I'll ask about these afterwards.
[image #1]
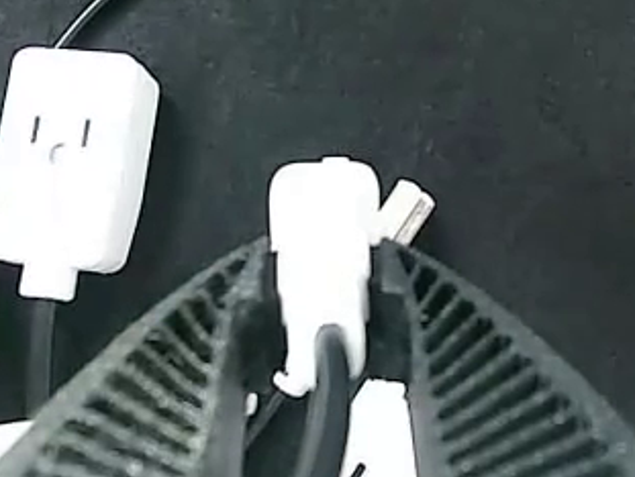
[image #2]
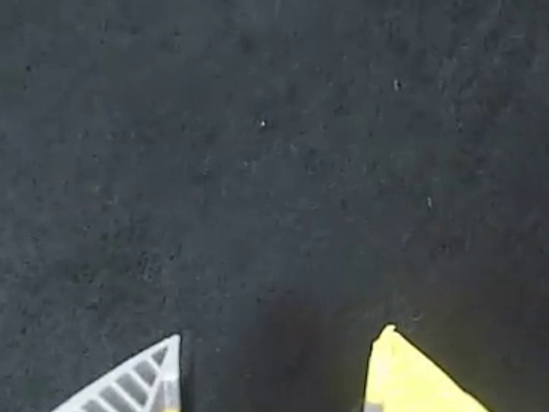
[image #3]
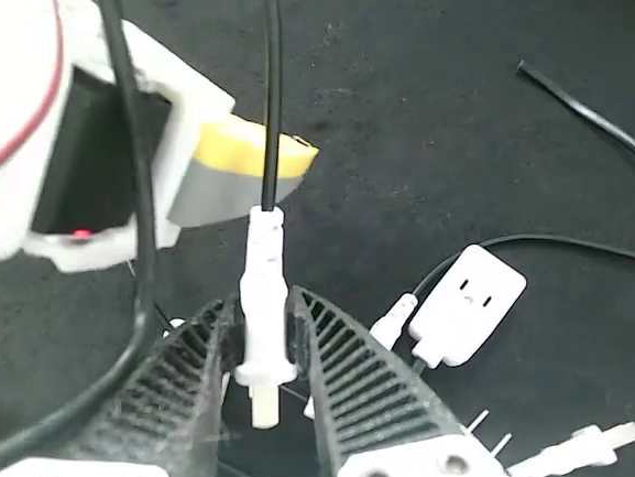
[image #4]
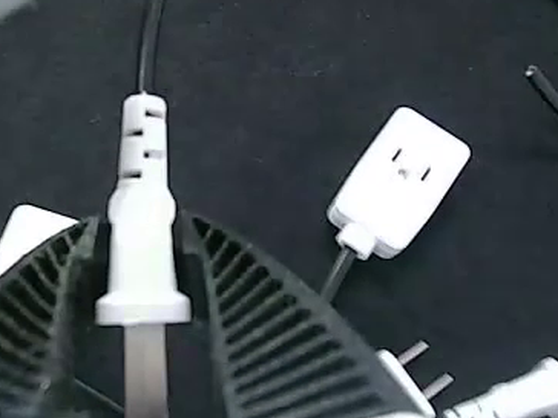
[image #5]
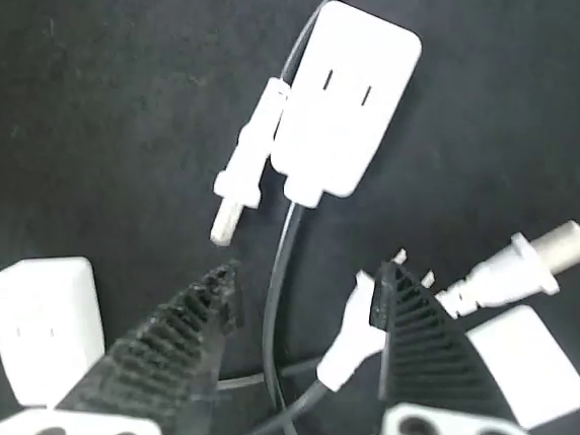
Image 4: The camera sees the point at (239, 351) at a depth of 98 mm.
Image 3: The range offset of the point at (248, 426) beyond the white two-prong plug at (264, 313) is 90 mm.
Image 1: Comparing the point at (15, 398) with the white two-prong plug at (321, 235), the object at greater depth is the point at (15, 398).
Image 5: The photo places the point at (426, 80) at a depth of 150 mm.
